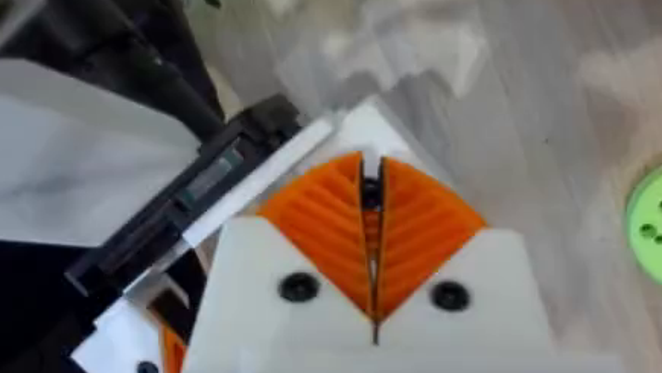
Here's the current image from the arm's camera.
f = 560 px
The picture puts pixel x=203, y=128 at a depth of 21.9 cm.
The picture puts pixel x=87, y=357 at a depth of 25.3 cm.
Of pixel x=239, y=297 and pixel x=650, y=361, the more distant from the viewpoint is pixel x=650, y=361.
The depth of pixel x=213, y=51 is 40.1 cm.
